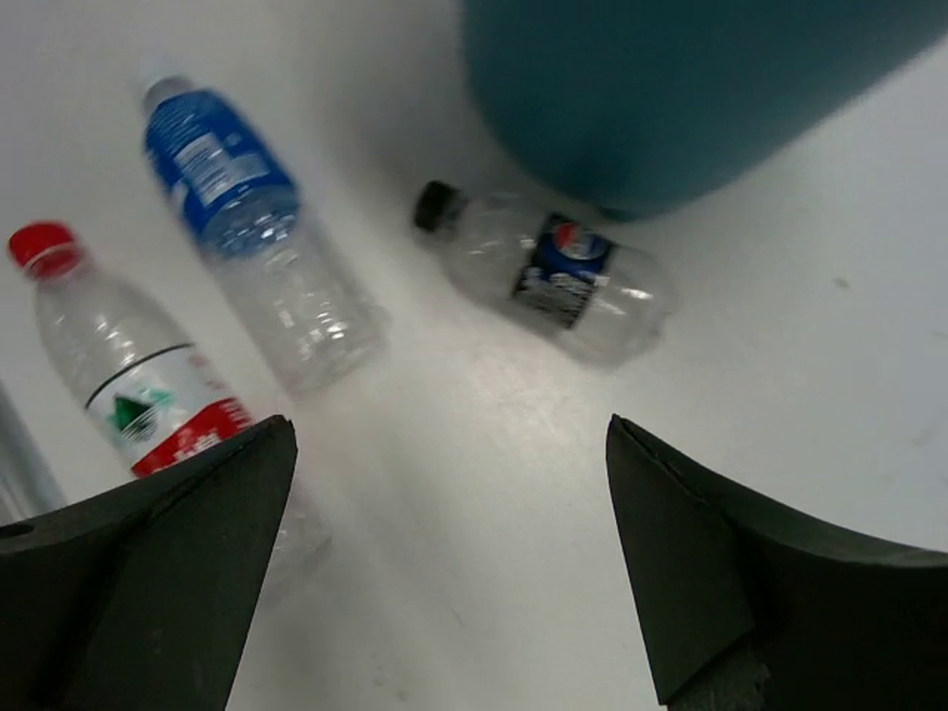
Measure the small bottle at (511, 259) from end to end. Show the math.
True span: about 15.1 cm
Opposite edges: (414, 215), (659, 328)
Span in pixels = sqrt((659 - 414)^2 + (328 - 215)^2) = 270 px
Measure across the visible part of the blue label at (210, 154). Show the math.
True span: about 5.4 cm
Opposite edges: (161, 181), (254, 131)
Span in pixels = sqrt((254 - 161)^2 + (181 - 131)^2) = 106 px
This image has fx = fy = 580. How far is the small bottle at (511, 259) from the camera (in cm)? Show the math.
Distance from the camera = focal length * true span / span in pixels = 580 * 15.1 / 270 = 32.4 cm
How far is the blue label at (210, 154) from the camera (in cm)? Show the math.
Distance from the camera = focal length * true span / span in pixels = 580 * 5.4 / 106 = 29.5 cm
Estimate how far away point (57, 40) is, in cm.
35.9
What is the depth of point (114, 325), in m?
0.297
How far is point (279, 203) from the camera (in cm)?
31.7
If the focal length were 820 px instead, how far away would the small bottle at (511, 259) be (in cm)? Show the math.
Distance from the camera = focal length * true span / span in pixels = 820 * 15.1 / 270 = 45.9 cm
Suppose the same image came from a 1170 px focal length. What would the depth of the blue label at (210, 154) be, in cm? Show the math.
Distance from the camera = focal length * true span / span in pixels = 1170 * 5.4 / 106 = 59.6 cm
